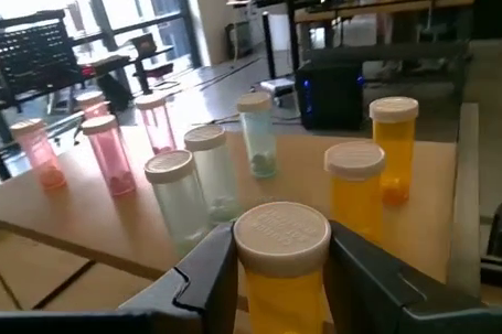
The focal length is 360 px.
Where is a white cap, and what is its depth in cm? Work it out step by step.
Pixel: (281, 230)
Opposite edges: (235, 239), (329, 239)
Apparent span = 329 - 235 = 94 px
True span: about 2.4 cm
Depth = focal length * true span / apparent span = 360 * 2.4 / 94 = 9.2 cm
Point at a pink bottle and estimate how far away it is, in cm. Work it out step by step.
Pixel: (100, 128)
Opposite edges: (96, 117), (122, 192)
Apparent span = sqrt((122 - 96)^2 + (192 - 117)^2) = 79 px
True span: about 6.4 cm
Depth = focal length * true span / apparent span = 360 * 6.4 / 79 = 29.2 cm
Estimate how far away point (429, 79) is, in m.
2.778
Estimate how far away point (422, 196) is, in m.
0.231
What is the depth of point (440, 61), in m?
2.961
